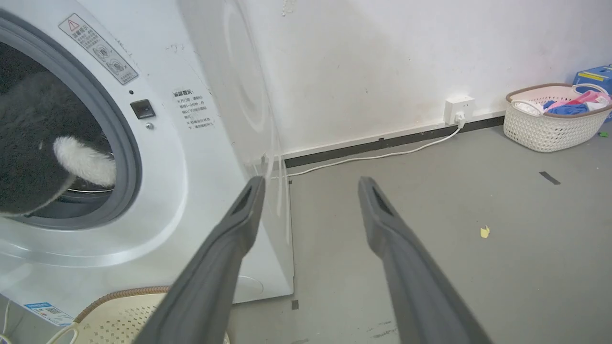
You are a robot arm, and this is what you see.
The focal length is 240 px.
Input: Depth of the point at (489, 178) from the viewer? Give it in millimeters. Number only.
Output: 716
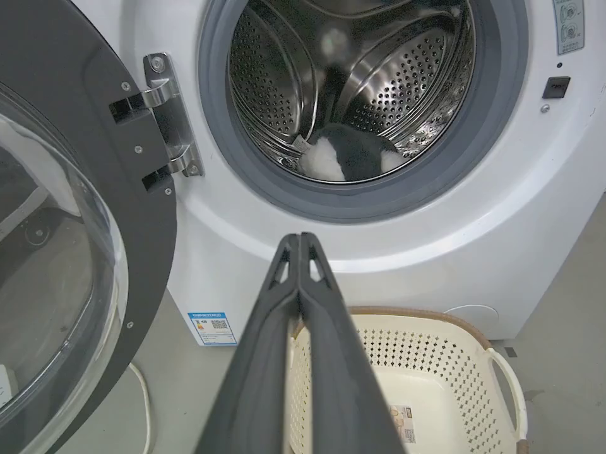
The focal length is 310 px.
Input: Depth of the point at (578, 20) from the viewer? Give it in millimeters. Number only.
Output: 272
